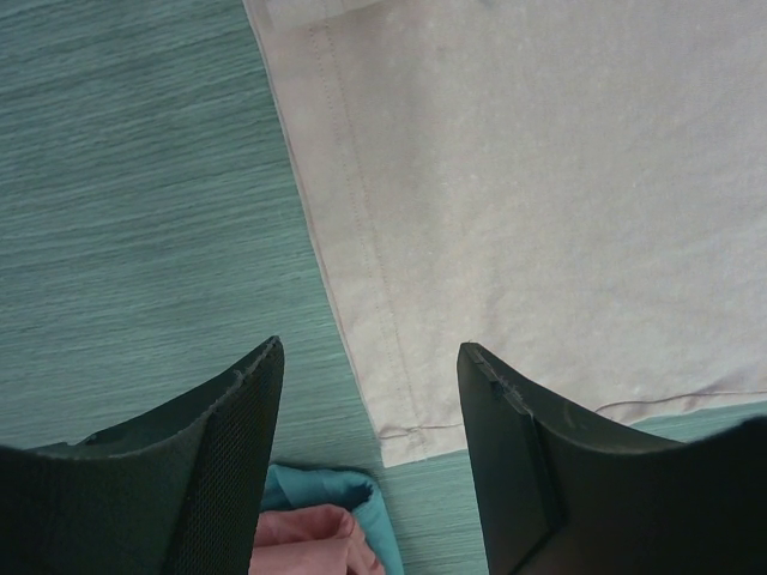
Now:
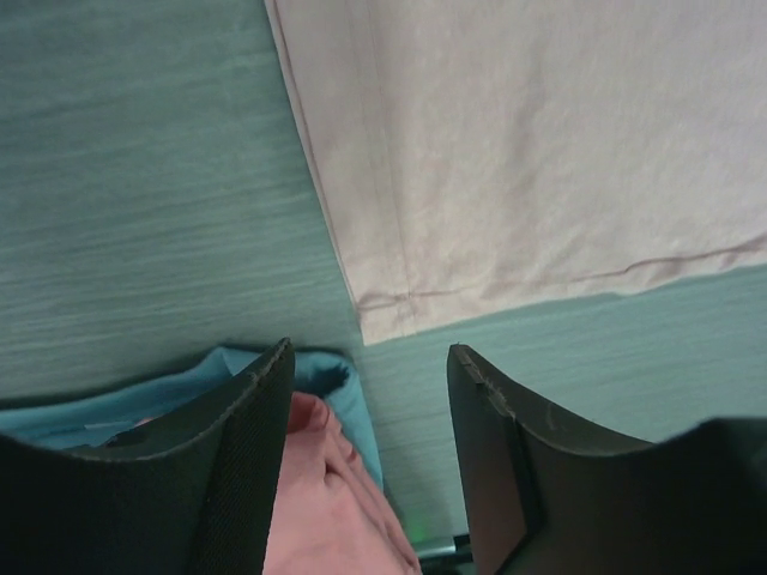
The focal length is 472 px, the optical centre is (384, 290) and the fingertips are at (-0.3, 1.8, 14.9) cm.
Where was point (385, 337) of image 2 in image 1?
[401, 461]
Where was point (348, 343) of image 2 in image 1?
[372, 464]
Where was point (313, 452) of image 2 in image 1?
[337, 555]
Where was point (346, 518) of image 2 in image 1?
out of view
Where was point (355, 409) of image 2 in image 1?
[379, 522]
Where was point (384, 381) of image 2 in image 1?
[405, 498]
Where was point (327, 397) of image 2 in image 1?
[355, 510]
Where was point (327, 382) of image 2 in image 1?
[356, 498]
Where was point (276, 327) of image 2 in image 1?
[317, 450]
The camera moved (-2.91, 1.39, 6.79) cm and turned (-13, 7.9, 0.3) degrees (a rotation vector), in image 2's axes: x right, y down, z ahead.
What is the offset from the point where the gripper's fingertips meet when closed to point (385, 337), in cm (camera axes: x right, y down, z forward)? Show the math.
Match in image 1: (401, 461)
Lens distortion: small
With the camera's turn undone = (401, 461) rotated by (13, -7.9, -0.3) degrees = (337, 348)
Parallax in x = 337 − 385 = -48 px
Pixels from centre = 337 − 384 = -47 px
Depth = (focal length × move right − pixels from centre × move ahead) ÷ parallax = (472 × (-2.91) − (-47) × 6.79) ÷ (-48) = (-1373.52 − (-319.13)) ÷ (-48) = -1054.39 ÷ (-48) = 22.0 cm
Right of the camera = (x − centre x) × depth ÷ focal length = (385 − 384) × 22.0 ÷ 472 = 0.0 cm
Down from the camera = (y − centre y) × depth ÷ focal length = (337 − 290) × 22.0 ÷ 472 = 2.2 cm
From the fingertips = (right, down, depth) − fingertips = (0.0, 2.2, 22.0) − (-0.3, 1.8, 14.9) = (0.3, 0.4, 7.1) cm
Between the fingers? no
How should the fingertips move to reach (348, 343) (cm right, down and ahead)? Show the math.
Match in image 1: (372, 464)
Lens distortion: small
With the camera's turn undone = (372, 464) rotated by (13, -7.9, -0.3) degrees = (309, 351)
Parallax in x = 309 − 348 = -39 px
Pixels from centre = 309 − 384 = -75 px
Depth = (focal length × move right − pixels from centre × move ahead) ÷ parallax = (472 × (-2.91) − (-75) × 6.79) ÷ (-39) = (-1373.52 − (-509.25)) ÷ (-39) = -864.27 ÷ (-39) = 22.2 cm
Right of the camera = (x − centre x) × depth ÷ focal length = (348 − 384) × 22.2 ÷ 472 = -1.7 cm
Down from the camera = (y − centre y) × depth ÷ focal length = (343 − 290) × 22.2 ÷ 472 = 2.5 cm
From the fingertips = (right, down, depth) − fingertips = (-1.7, 2.5, 22.2) − (-0.3, 1.8, 14.9) = (-1.4, 0.7, 7.3) cm
Between the fingers? no
